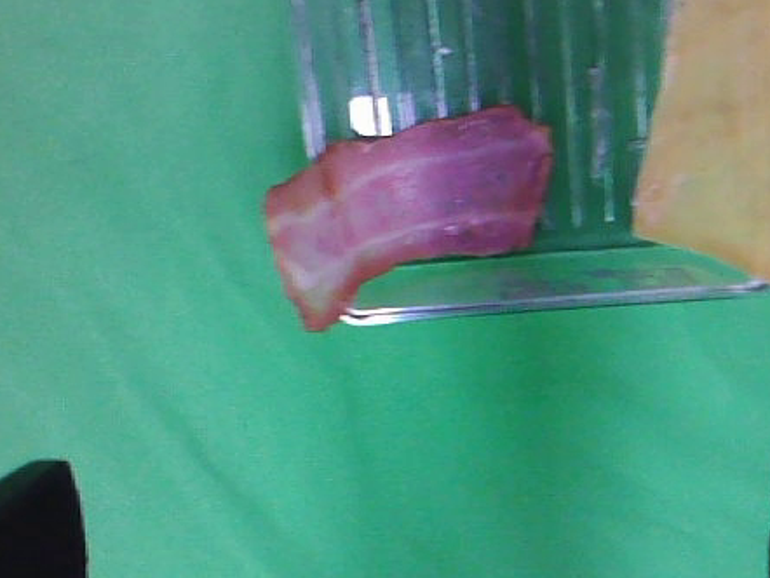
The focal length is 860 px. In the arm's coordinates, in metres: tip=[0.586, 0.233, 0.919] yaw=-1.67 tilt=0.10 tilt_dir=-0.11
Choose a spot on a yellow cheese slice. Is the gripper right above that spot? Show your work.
Yellow cheese slice: at (753, 138)
Where the gripper would land: (417, 251)
Gap right in the image ~ 0.095 m
Gap up in the image ~ 0.042 m
Image right, in the arm's axes = (cos(yaw), sin(yaw)) = (cos(-1.67), sin(-1.67)) = (-0.099, -0.995)
Image up, in the arm's axes = (-sin(yaw), cos(yaw)) = (0.995, -0.099)
Move = gap right * image right + gap up * image up = 0.095 * (-0.099, -0.995) + 0.042 * (0.995, -0.099) = (0.032, -0.099) m
Goal = tip + move = (0.586, 0.233) + (0.032, -0.099) = (0.618, 0.134) m
Distance to move = sqrt(0.032**2 + (-0.099)**2) = 0.104 m
Lined up (within 0.02 m)? 0.104 >= 0.02, so no
